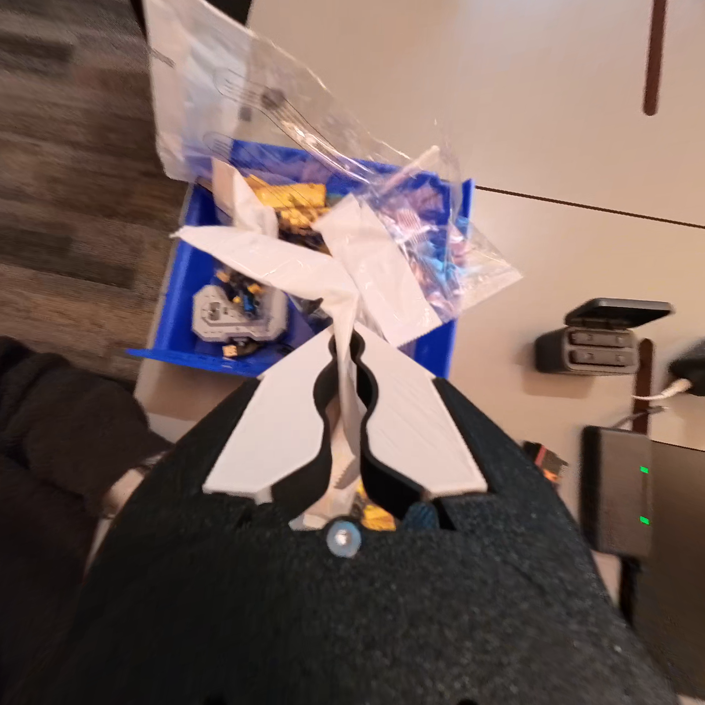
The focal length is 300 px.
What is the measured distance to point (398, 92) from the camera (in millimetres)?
419

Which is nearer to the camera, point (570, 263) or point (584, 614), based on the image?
point (584, 614)

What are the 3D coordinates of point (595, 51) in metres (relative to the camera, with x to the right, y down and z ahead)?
(0.350, -0.433, 0.426)

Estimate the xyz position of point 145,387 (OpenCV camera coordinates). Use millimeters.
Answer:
(-250, 42, 356)

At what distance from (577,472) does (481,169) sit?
0.397 metres

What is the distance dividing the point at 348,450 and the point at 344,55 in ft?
1.773

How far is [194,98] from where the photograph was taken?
23.6cm

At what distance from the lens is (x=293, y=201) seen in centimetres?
29.1

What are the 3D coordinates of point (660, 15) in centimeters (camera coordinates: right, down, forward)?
(45.1, -49.4, 43.4)

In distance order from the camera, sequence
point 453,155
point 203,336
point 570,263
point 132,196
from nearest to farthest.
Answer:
point 203,336 → point 570,263 → point 453,155 → point 132,196

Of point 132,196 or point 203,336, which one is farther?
point 132,196

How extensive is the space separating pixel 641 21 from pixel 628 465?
2.065 feet

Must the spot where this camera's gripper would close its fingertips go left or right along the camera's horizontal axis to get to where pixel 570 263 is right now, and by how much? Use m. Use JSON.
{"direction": "right", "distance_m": 0.275}

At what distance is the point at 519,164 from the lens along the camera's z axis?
401 millimetres

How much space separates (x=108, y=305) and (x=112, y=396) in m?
1.024

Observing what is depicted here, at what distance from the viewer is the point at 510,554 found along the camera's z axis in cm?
5.3

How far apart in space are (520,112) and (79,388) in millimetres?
665

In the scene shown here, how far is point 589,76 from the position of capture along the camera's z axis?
0.421 m

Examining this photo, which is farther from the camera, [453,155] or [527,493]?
[453,155]

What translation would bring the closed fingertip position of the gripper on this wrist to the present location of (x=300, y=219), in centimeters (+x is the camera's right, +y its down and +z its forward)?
(-5.2, -12.0, 14.5)

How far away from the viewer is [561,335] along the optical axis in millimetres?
309

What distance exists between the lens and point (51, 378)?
1.114ft

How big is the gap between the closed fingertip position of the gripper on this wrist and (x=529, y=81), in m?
0.521

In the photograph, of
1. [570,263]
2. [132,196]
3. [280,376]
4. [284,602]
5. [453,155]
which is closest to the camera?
[284,602]

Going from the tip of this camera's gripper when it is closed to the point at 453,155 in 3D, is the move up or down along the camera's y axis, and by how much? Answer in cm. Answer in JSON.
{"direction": "up", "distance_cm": 25.4}

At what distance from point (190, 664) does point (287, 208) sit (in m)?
0.320

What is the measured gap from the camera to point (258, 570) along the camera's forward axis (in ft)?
0.157
